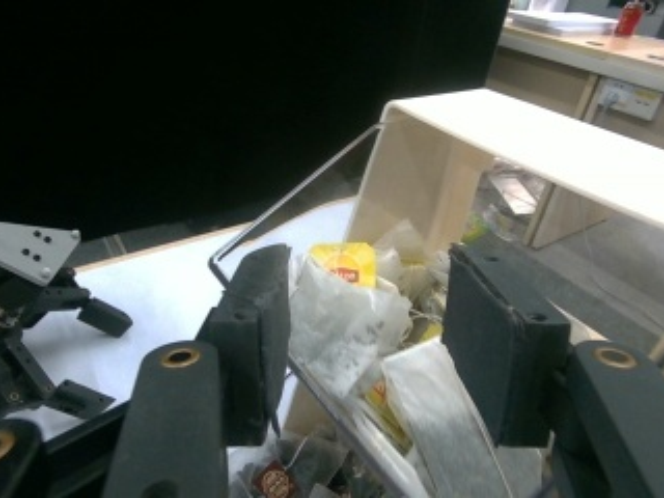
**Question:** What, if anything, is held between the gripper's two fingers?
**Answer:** Nothing clearly; the fingers are open

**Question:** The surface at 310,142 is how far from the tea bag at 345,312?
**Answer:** 113.5 centimetres

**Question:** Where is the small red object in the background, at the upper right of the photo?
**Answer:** It is on top of the desk.

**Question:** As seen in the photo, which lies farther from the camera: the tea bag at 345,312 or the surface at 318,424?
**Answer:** the surface at 318,424

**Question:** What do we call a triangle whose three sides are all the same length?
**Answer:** It is called an equilateral triangle.

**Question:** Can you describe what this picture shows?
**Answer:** Dark gripper fingers are positioned over a pile of tea bags in a light-coloured container, with a white table, a black backdrop and a desk around it.

